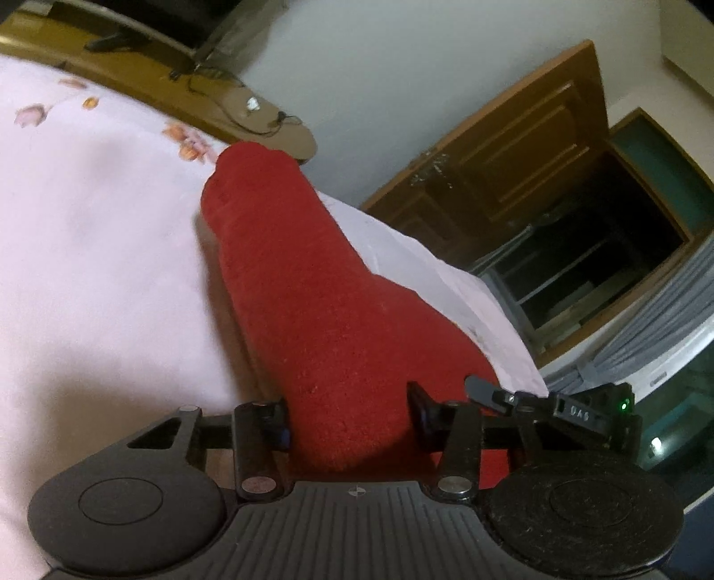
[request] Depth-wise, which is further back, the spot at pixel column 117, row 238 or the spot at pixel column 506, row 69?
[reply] the spot at pixel column 506, row 69
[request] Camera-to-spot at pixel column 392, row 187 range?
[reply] 1.309 metres
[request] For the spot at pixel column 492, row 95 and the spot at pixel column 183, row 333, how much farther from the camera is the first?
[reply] 0.976 metres
